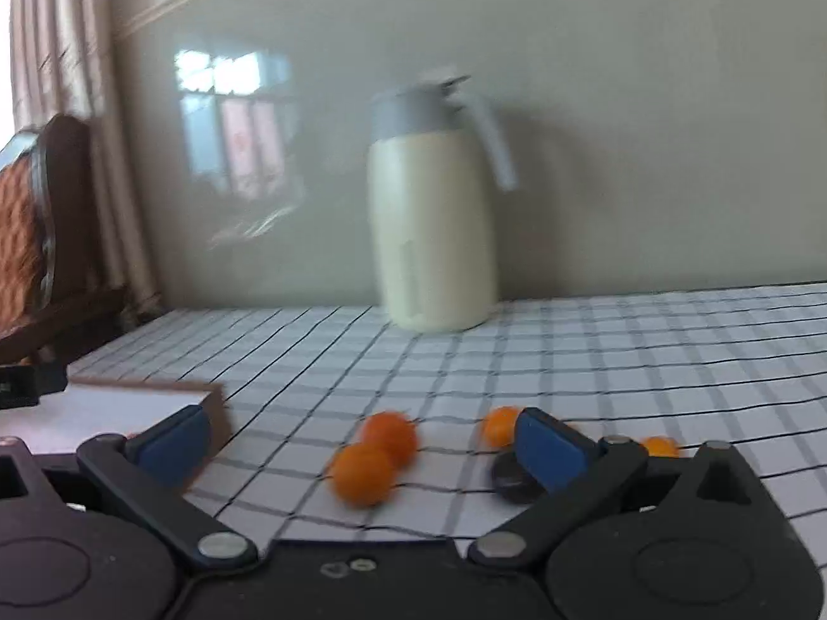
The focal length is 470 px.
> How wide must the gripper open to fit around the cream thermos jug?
13.0 cm.
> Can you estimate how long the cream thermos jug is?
26.4 cm.
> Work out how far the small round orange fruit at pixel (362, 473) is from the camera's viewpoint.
25.4 cm.
